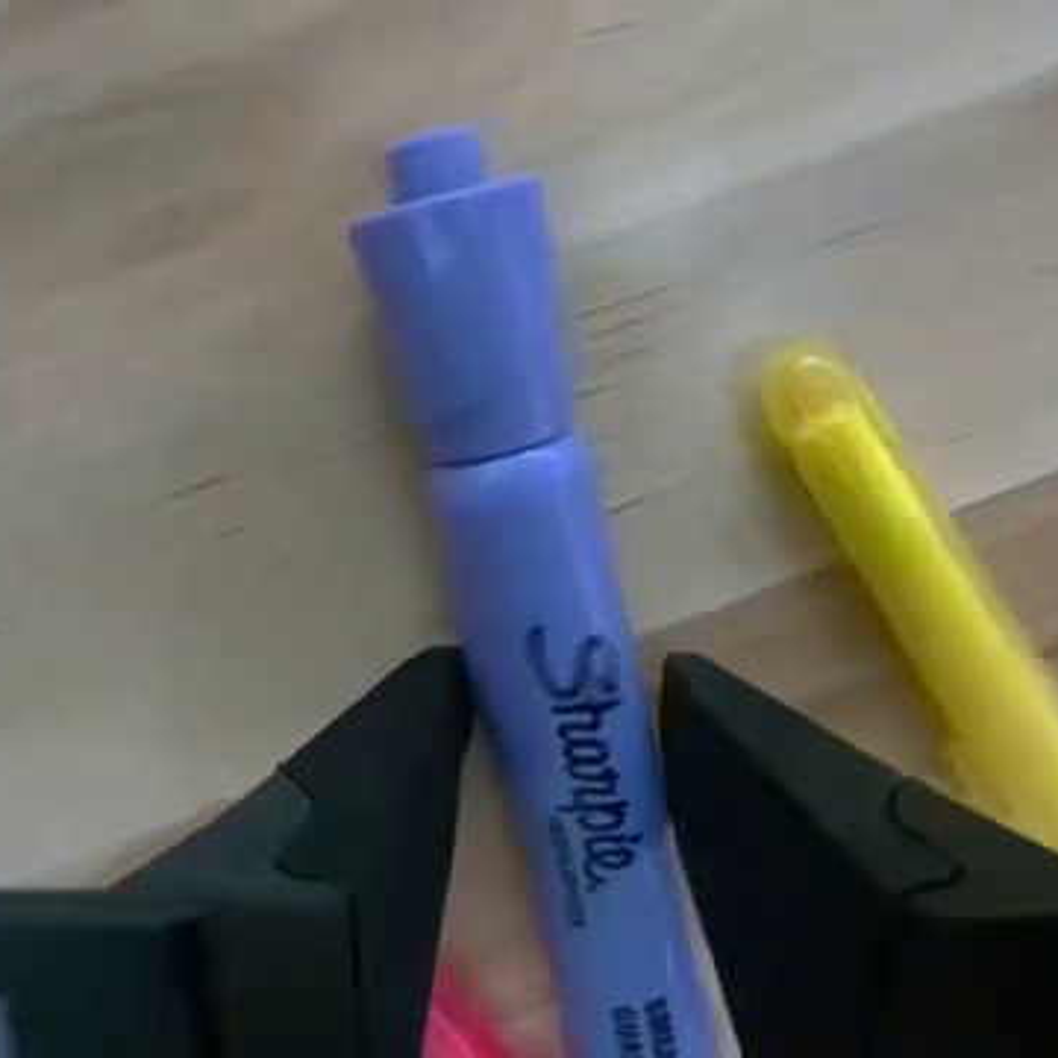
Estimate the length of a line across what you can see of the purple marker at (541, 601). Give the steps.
Actual span ≈ 1.6 cm
Opposite edges: (457, 619), (618, 585)
Span in pixels = sqrt((618 - 457)^2 + (619 - 585)^2) = 165 px
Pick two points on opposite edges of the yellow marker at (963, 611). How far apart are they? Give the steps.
Actual span ≈ 1.2 cm
Opposite edges: (897, 650), (999, 591)
Span in pixels = sqrt((999 - 897)^2 + (650 - 591)^2) = 118 px
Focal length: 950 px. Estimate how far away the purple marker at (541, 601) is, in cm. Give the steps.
Depth = focal length * actual span / span in pixels = 950 * 1.6 / 165 = 9.2 cm
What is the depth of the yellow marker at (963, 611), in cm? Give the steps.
Depth = focal length * actual span / span in pixels = 950 * 1.2 / 118 = 9.7 cm
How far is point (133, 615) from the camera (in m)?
0.097
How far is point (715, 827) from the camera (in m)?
0.088
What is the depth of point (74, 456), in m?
0.092
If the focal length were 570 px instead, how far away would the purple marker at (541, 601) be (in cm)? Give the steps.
Depth = focal length * actual span / span in pixels = 570 * 1.6 / 165 = 5.5 cm
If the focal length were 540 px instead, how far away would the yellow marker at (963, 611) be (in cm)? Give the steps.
Depth = focal length * actual span / span in pixels = 540 * 1.2 / 118 = 5.5 cm
